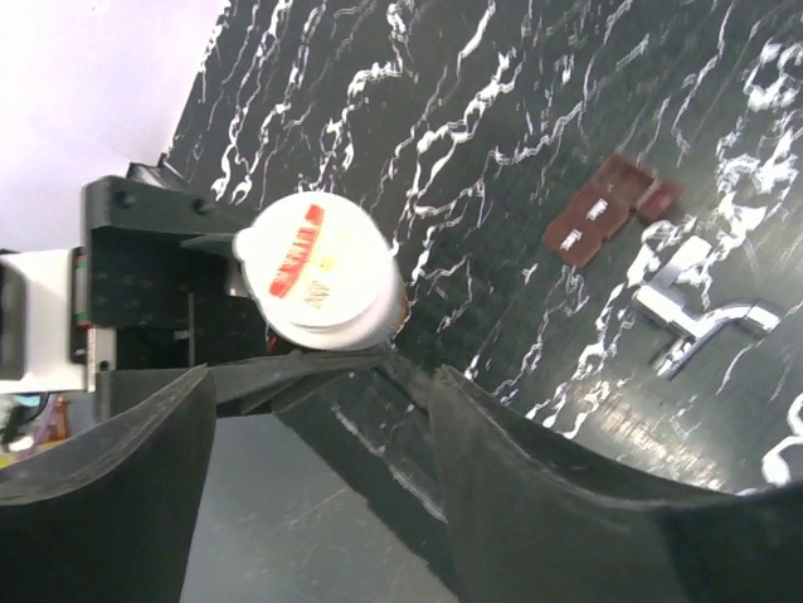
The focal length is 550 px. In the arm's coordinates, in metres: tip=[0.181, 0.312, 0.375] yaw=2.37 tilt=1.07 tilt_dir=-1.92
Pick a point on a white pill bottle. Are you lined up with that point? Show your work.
White pill bottle: at (314, 254)
Spot straight below the gripper: (587, 348)
Offset right in the image ~ -0.005 m
Offset up in the image ~ 0.034 m
Image right, in the arm's axes = (cos(yaw), sin(yaw)) = (cos(2.37), sin(2.37)) = (-0.717, 0.697)
Image up, in the arm's axes = (-sin(yaw), cos(yaw)) = (-0.697, -0.717)
Move = offset right * image right + offset up * image up = -0.005 * (-0.717, 0.697) + 0.034 * (-0.697, -0.717) = (-0.020, -0.028) m
New position = tip + move = (0.181, 0.312) + (-0.020, -0.028) = (0.161, 0.284) m
Length of the move = sqrt((-0.020)**2 + (-0.028)**2) = 0.034 m
Lined up (within 0.02 m)? 0.034 >= 0.02, so no
